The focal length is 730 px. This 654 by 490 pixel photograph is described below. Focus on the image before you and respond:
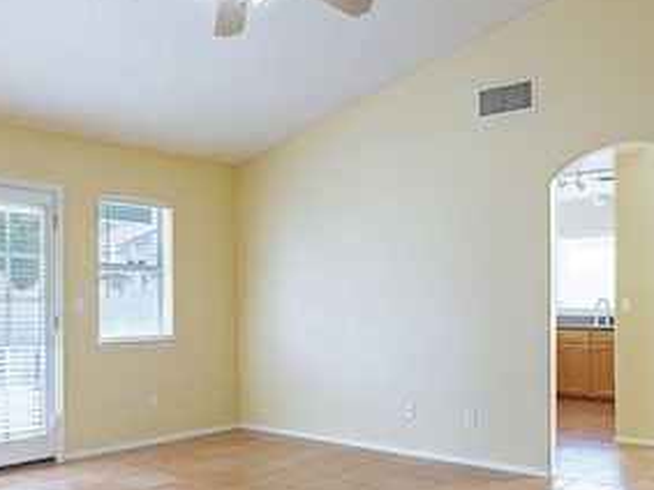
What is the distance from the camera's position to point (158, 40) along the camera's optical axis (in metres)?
4.71

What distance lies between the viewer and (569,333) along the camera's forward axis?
9.06m

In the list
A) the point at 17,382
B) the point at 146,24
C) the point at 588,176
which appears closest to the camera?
the point at 146,24

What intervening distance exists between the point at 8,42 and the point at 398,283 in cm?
325

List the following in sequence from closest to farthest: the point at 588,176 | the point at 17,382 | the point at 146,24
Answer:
1. the point at 146,24
2. the point at 17,382
3. the point at 588,176

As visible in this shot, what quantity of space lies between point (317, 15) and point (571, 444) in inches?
160

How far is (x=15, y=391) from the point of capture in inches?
209

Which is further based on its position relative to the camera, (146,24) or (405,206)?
(405,206)

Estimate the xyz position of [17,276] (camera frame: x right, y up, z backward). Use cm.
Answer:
(-231, -24, -538)

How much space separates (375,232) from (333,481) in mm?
2090

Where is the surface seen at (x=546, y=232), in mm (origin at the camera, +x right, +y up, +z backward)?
(1503, 76, -5108)

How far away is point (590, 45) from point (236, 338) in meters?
4.03

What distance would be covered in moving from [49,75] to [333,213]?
2.55m

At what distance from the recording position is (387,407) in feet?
19.4

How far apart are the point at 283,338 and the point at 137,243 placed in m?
1.57

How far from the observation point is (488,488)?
471 centimetres

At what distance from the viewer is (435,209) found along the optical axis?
5.68m

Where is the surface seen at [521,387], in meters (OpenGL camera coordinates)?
(1.36, -1.01, -5.15)

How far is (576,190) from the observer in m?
9.42

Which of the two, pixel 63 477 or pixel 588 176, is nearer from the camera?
pixel 63 477

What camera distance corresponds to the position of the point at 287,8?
4.62 m

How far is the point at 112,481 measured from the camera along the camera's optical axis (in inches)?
193

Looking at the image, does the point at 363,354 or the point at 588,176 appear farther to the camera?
the point at 588,176
